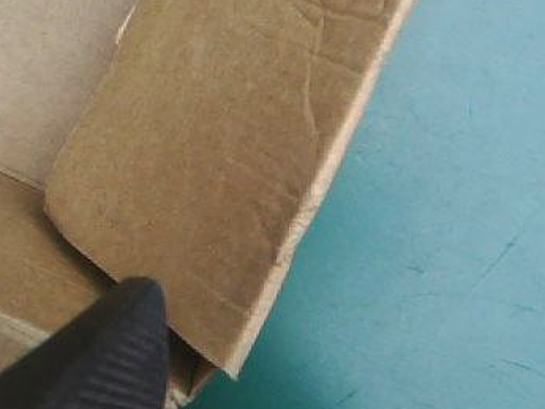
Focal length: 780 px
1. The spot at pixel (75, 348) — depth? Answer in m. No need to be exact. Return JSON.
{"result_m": 0.10}
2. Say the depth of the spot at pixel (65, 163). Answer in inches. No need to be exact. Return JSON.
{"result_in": 11}
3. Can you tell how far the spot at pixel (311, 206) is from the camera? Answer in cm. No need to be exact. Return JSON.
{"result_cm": 19}
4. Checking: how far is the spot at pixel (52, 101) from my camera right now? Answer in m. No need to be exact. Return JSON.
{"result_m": 0.29}
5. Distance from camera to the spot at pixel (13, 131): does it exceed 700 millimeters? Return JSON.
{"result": false}
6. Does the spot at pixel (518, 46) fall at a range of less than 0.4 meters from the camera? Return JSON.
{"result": true}
